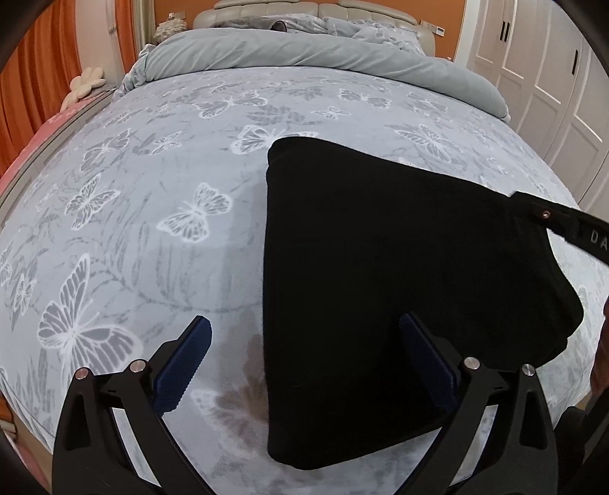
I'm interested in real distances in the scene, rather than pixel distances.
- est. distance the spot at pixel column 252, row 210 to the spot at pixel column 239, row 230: 2.6 cm.
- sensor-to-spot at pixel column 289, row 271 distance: 12.7 cm.
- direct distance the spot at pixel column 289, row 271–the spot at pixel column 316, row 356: 4.7 cm.
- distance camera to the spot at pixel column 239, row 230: 19.6 cm.
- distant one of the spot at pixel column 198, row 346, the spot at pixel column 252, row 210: The spot at pixel column 252, row 210.
